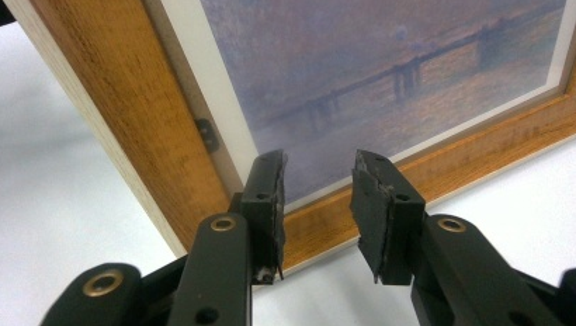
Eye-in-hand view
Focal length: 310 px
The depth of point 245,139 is 4.1 in.
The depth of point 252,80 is 3.7 in.
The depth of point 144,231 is 6.9 in.
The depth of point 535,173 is 6.9 in.
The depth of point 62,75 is 2.9 in.
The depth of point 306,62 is 3.8 in.
